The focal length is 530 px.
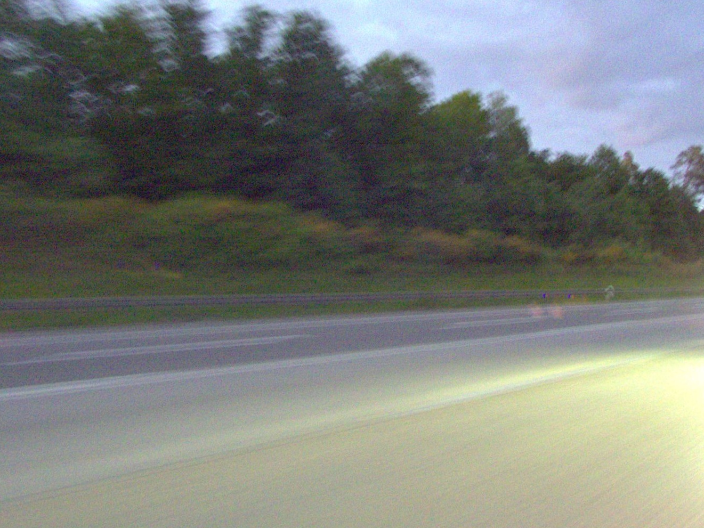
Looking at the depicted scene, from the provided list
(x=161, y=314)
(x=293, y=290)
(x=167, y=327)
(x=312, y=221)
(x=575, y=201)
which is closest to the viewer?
(x=167, y=327)

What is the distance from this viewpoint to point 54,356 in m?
10.3

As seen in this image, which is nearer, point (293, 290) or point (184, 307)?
point (184, 307)

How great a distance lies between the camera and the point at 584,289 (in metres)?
38.9

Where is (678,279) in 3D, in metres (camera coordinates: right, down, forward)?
(38.47, 1.81, 62.17)

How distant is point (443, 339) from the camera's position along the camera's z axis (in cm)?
1328

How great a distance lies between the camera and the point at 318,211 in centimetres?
3609

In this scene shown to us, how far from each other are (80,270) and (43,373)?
47.6 feet

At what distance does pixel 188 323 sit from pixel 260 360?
950 centimetres

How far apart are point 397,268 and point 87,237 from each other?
58.3 feet

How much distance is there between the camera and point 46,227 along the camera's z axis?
2135 cm

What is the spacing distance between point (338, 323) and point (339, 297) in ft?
19.9

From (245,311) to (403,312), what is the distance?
7608mm

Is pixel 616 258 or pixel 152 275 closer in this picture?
pixel 152 275

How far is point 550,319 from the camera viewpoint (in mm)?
20181

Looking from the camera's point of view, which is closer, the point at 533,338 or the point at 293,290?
the point at 533,338

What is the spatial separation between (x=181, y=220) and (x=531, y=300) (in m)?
22.6

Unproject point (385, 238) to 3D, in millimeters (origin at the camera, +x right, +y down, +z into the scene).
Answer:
(2186, -1559, 34487)

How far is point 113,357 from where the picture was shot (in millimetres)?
10238

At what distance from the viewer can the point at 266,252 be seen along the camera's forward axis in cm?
2698

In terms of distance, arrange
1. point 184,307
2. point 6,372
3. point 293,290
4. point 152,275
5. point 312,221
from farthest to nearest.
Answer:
point 312,221 > point 293,290 > point 152,275 > point 184,307 > point 6,372

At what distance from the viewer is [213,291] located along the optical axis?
77.2 feet

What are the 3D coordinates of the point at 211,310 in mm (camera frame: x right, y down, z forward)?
(-5416, 1729, 20490)
